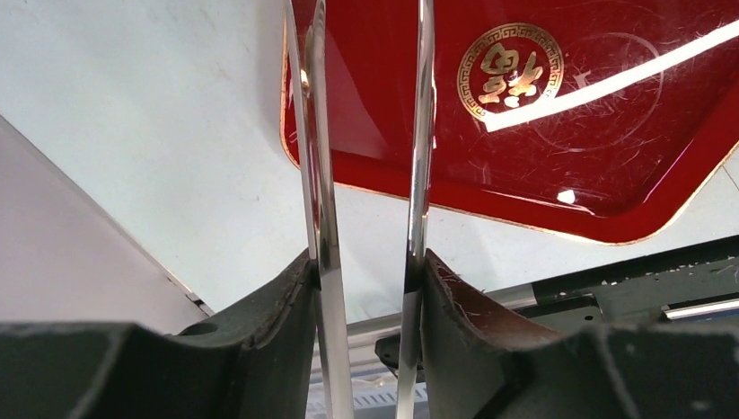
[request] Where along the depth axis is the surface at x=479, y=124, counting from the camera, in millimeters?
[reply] 229 mm
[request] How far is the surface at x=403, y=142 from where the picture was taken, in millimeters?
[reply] 244 mm
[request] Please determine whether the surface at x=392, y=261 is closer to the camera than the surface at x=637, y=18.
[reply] No
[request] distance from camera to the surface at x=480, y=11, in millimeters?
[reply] 192 mm
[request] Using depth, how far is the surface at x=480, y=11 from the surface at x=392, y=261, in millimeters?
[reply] 188 mm
